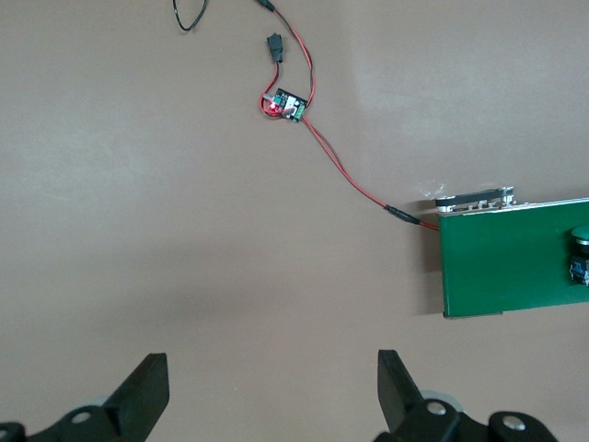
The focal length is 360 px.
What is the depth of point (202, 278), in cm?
58.8
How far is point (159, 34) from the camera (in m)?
0.531
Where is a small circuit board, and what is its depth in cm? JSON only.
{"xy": [287, 103], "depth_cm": 53.2}
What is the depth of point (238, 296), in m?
0.591
